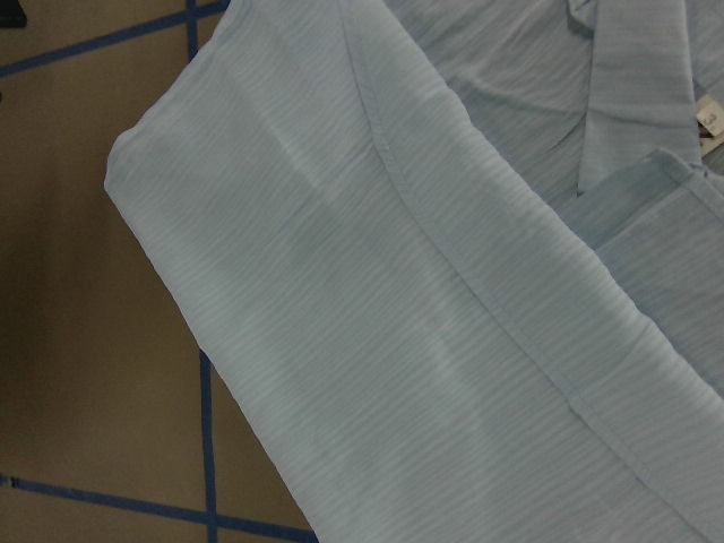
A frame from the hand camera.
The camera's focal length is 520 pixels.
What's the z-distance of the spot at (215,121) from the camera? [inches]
The camera is 15.6 inches from the spot at (215,121).
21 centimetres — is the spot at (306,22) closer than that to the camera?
no
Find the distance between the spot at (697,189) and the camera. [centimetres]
27.9 centimetres.
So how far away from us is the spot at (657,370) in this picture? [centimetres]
It's about 28.7 centimetres away.
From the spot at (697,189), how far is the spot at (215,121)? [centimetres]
Looks like 32.2 centimetres.
